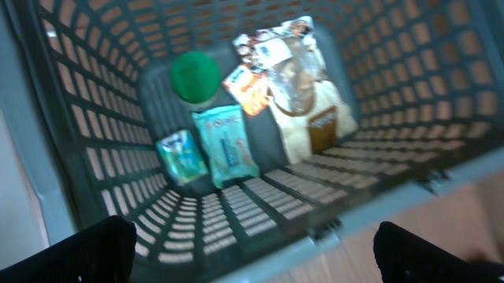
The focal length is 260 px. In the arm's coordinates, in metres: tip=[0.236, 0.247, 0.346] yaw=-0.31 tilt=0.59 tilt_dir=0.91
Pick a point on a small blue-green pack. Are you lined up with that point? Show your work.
Small blue-green pack: at (177, 148)
Where the gripper would land: (206, 181)
Gap right in the picture ≈ -0.045 m
Gap up in the picture ≈ 0.050 m
Picture right, in the arm's axes = (cos(yaw), sin(yaw)) = (cos(-0.31), sin(-0.31)) = (0.952, -0.305)
Picture up, in the arm's axes = (-sin(yaw), cos(yaw)) = (0.305, 0.952)
Move = gap right × picture right + gap up × picture up = -0.045 × (0.952, -0.305) + 0.050 × (0.305, 0.952) = (-0.028, 0.061) m
New position = tip + move = (0.236, 0.247) + (-0.028, 0.061) = (0.208, 0.308) m
Length of the move = √((-0.028)² + 0.061²) = 0.067 m
Lined up (within 0.02 m)? 0.067 ≥ 0.02, so no
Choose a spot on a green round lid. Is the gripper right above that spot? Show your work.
Green round lid: at (194, 74)
Where the gripper would land: (206, 181)
Gap right in the picture ≈ -0.024 m
Gap up in the picture ≈ 0.146 m
Picture right, in the arm's axes = (cos(yaw), sin(yaw)) = (cos(-0.31), sin(-0.31)) = (0.952, -0.305)
Picture up, in the arm's axes = (-sin(yaw), cos(yaw)) = (0.305, 0.952)
Move = gap right × picture right + gap up × picture up = -0.024 × (0.952, -0.305) + 0.146 × (0.305, 0.952) = (0.022, 0.146) m
New position = tip + move = (0.236, 0.247) + (0.022, 0.146) = (0.258, 0.393) m
Length of the move = √(0.022² + 0.146²) = 0.148 m
Lined up (within 0.02 m)? 0.148 ≥ 0.02, so no
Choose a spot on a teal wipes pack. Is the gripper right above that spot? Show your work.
Teal wipes pack: at (219, 122)
Where the gripper would land: (206, 181)
Gap right in the picture ≈ 0.016 m
Gap up in the picture ≈ 0.093 m
Picture right, in the arm's axes = (cos(yaw), sin(yaw)) = (cos(-0.31), sin(-0.31)) = (0.952, -0.305)
Picture up, in the arm's axes = (-sin(yaw), cos(yaw)) = (0.305, 0.952)
Move = gap right × picture right + gap up × picture up = 0.016 × (0.952, -0.305) + 0.093 × (0.305, 0.952) = (0.044, 0.084) m
New position = tip + move = (0.236, 0.247) + (0.044, 0.084) = (0.280, 0.331) m
Length of the move = √(0.044² + 0.084²) = 0.095 m
Lined up (within 0.02 m)? 0.095 ≥ 0.02, so no
